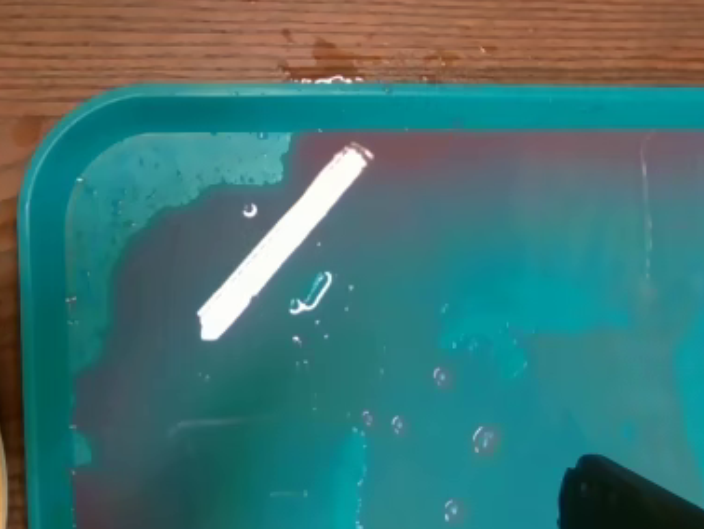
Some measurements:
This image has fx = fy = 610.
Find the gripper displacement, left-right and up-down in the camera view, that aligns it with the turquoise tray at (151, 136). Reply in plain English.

4.6 cm to the left and 1.5 cm up to line up with the turquoise tray.

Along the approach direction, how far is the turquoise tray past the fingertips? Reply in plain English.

15.9 cm in the pointing direction.

